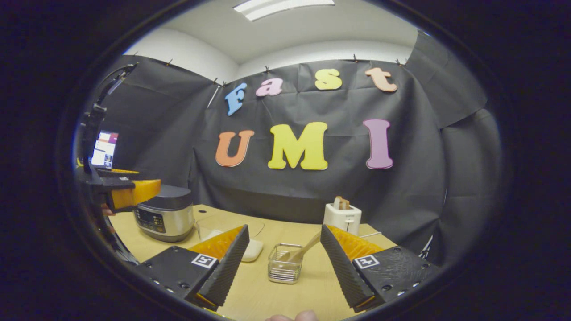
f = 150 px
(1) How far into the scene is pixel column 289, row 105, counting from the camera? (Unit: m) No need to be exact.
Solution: Approximately 0.90 metres.
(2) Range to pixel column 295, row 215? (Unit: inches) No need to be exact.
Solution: Approximately 32 inches.
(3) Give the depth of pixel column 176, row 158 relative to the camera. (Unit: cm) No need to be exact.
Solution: Approximately 102 centimetres.
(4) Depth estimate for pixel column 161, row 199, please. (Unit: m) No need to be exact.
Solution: Approximately 0.32 metres.
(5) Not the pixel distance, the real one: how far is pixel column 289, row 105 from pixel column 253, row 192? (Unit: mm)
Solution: Approximately 700 millimetres.
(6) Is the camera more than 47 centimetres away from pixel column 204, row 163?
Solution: Yes.
